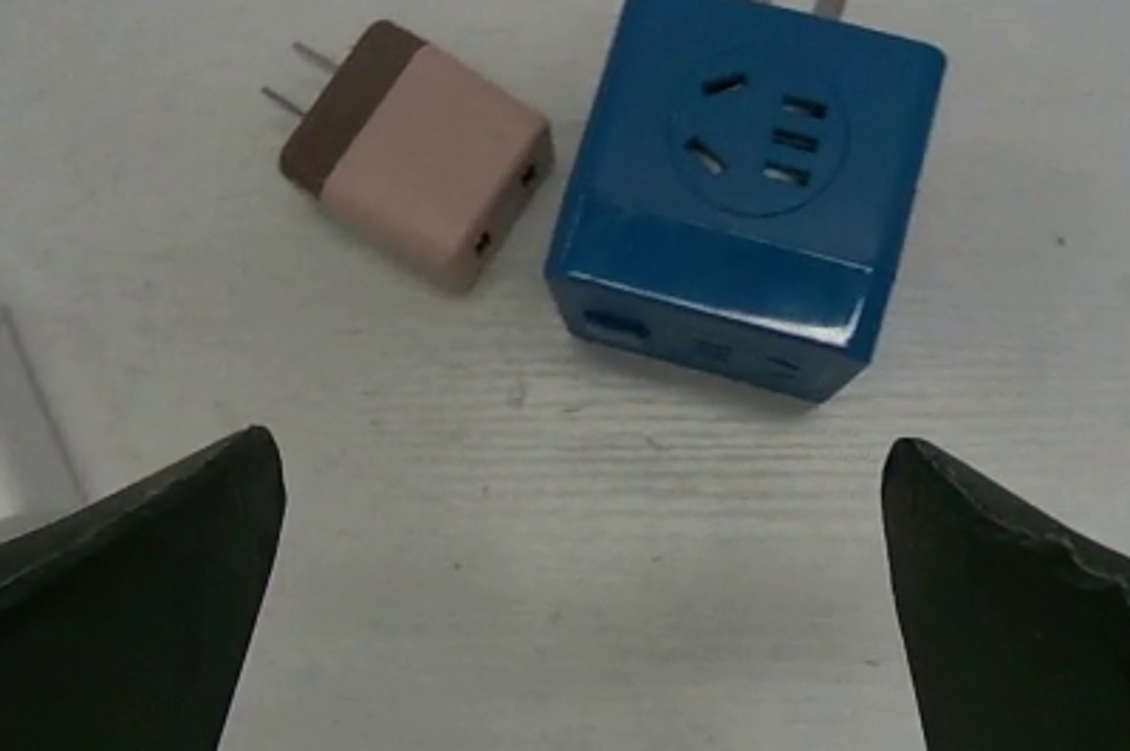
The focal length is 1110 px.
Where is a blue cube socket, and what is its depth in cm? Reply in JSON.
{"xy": [727, 241], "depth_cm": 18.9}
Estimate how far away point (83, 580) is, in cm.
9.8
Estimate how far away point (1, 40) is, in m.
0.26
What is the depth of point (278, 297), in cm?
25.0
